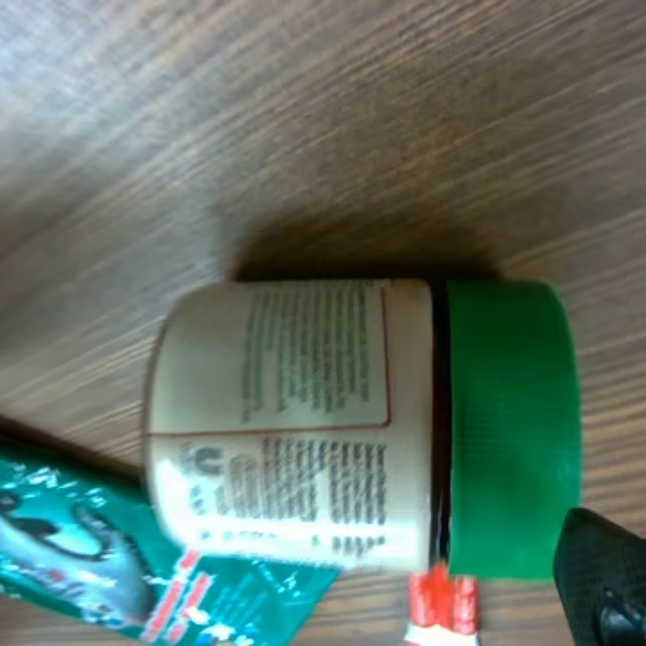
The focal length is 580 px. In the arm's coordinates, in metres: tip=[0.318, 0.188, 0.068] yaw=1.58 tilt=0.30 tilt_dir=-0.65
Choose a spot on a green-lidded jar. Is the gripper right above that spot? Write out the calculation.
Green-lidded jar: at (363, 406)
Where the gripper would land: (303, 408)
Gap right in the picture ≈ 0.012 m
Gap up in the picture ≈ 0.000 m
Picture right, in the arm's axes = (cos(yaw), sin(yaw)) = (cos(1.58), sin(1.58)) = (-0.009, 1.000)
Picture up, in the arm's axes = (-sin(yaw), cos(yaw)) = (-1.000, -0.009)
Move = gap right × picture right + gap up × picture up = 0.012 × (-0.009, 1.000) + 0.000 × (-1.000, -0.009) = (0.000, 0.012) m
New position = tip + move = (0.318, 0.188) + (0.000, 0.012) = (0.318, 0.200) m
Length of the move = √(0.000² + 0.012²) = 0.012 m
Lined up (within 0.02 m)? 0.012 < 0.02, so yes
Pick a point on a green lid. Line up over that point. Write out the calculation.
Green lid: at (515, 485)
Where the gripper would land: (303, 408)
Gap right in the picture ≈ 0.043 m
Gap up in the picture ≈ -0.010 m
Picture right, in the arm's axes = (cos(yaw), sin(yaw)) = (cos(1.58), sin(1.58)) = (-0.009, 1.000)
Picture up, in the arm's axes = (-sin(yaw), cos(yaw)) = (-1.000, -0.009)
Move = gap right × picture right + gap up × picture up = 0.043 × (-0.009, 1.000) + (-0.010) × (-1.000, -0.009) = (0.010, 0.043) m
New position = tip + move = (0.318, 0.188) + (0.010, 0.043) = (0.328, 0.231) m
Length of the move = √(0.010² + 0.043²) = 0.044 m
Lined up before moving (within 0.02 m)? 0.044 ≥ 0.02, so no
